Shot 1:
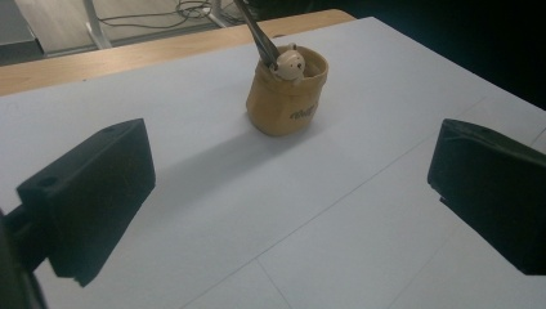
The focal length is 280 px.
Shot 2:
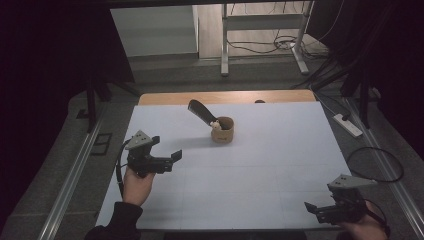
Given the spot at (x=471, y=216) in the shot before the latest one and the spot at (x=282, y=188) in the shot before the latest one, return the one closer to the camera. spot at (x=471, y=216) in the shot before the latest one
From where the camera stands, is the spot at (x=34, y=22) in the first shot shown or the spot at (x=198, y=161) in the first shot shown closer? spot at (x=198, y=161) in the first shot shown
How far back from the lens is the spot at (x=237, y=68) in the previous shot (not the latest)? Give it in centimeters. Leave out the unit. 41.1
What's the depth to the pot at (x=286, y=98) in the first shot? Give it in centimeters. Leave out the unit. 28.7
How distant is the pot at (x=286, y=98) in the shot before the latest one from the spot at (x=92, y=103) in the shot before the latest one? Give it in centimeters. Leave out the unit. 22.2
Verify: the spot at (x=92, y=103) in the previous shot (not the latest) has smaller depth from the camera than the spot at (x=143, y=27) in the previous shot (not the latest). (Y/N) Y
